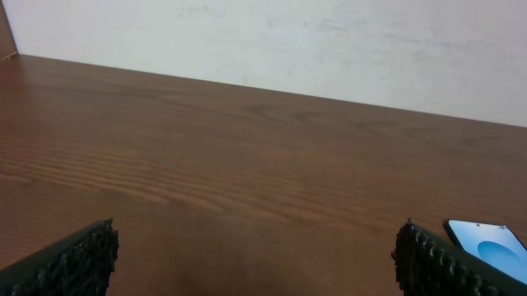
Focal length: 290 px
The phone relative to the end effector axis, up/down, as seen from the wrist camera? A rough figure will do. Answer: Down 17 cm.
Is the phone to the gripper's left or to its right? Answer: Right.
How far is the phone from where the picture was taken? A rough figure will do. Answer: 32 cm.
